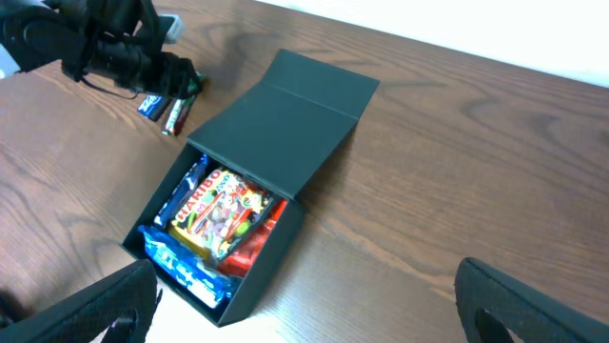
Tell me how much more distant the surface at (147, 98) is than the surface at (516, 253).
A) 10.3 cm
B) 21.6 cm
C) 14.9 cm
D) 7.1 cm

B

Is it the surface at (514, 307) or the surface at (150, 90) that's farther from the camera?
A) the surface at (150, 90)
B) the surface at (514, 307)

A

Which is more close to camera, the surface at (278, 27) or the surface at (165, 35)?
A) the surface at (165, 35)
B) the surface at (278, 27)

A

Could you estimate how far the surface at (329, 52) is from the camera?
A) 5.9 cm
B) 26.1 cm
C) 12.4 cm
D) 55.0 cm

D

